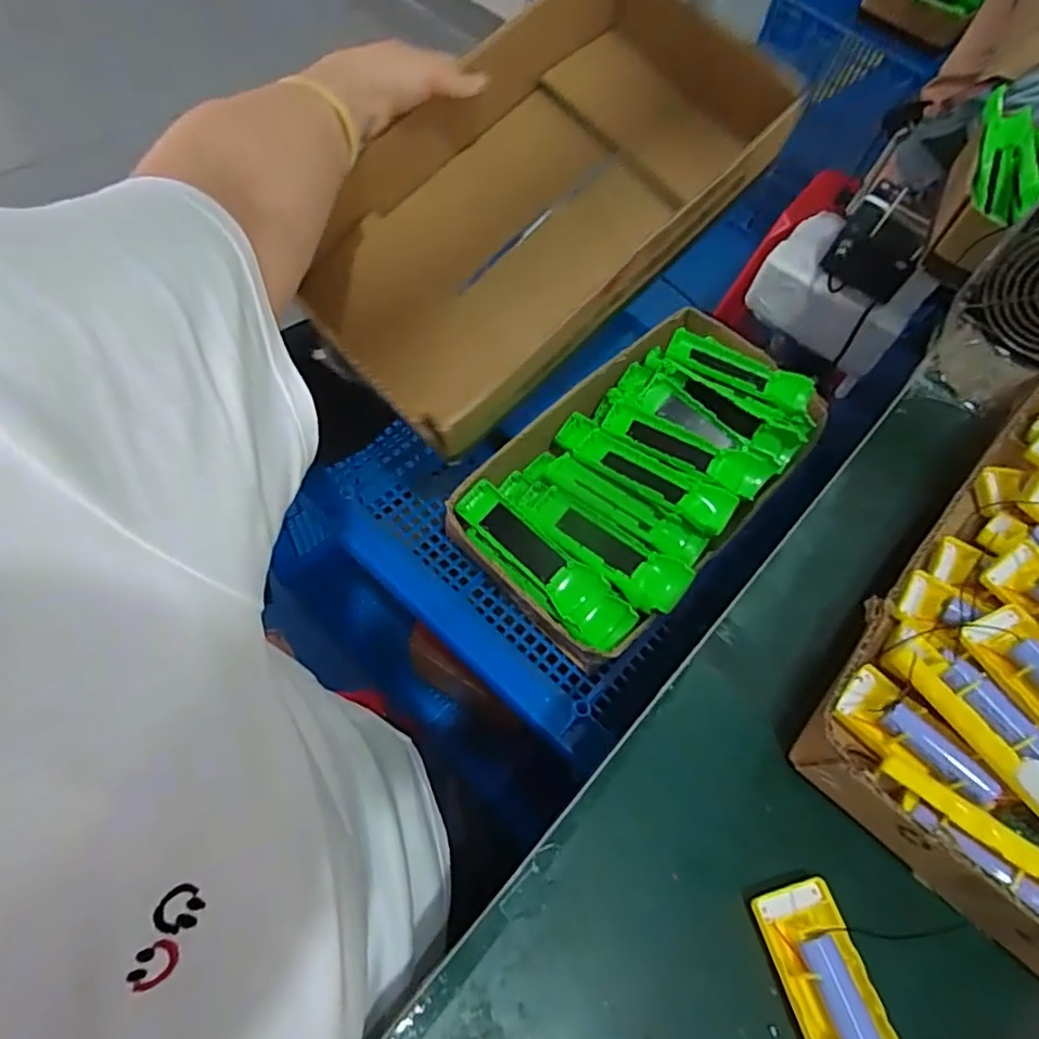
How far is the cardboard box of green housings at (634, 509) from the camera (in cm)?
66.7
